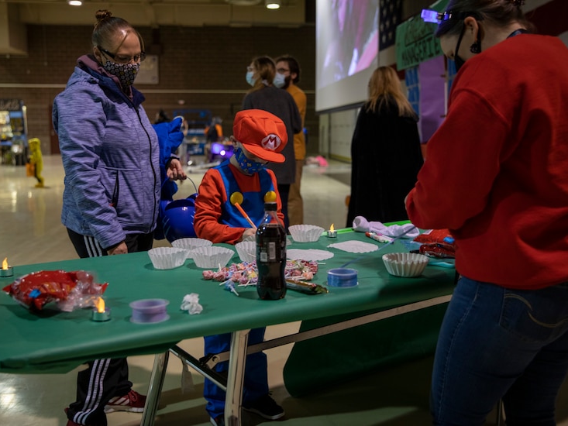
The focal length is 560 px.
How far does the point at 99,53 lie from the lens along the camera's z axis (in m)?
2.02

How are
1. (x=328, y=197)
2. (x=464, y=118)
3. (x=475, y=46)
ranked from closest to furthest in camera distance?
(x=464, y=118) < (x=475, y=46) < (x=328, y=197)

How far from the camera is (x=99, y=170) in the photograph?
2004 mm

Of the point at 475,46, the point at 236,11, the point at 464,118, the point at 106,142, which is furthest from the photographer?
the point at 236,11

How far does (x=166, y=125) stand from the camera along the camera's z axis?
2477 millimetres

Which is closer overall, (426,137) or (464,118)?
(464,118)

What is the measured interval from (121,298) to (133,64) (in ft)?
3.20

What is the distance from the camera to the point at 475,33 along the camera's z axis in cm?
125

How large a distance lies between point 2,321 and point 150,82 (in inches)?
744

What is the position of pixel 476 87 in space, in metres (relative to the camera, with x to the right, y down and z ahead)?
(0.37, -0.24, 1.08)

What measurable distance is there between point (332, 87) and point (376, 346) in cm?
683

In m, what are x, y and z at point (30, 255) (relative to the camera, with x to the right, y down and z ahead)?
(-2.24, 0.37, 4.90)

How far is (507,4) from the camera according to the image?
1207 millimetres

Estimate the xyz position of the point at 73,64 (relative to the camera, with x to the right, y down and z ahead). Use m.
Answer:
(-7.24, -5.09, 19.04)

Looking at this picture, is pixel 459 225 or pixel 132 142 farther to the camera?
pixel 132 142

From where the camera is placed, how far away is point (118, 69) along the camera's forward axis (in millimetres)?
2021

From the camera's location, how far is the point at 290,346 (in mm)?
2937

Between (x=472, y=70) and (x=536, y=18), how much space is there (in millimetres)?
3381

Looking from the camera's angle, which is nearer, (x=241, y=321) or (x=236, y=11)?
(x=241, y=321)

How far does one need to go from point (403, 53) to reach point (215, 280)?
494 centimetres

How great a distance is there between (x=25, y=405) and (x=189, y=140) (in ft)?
48.3

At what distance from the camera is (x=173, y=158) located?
245 centimetres

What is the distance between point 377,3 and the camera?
21.7 ft
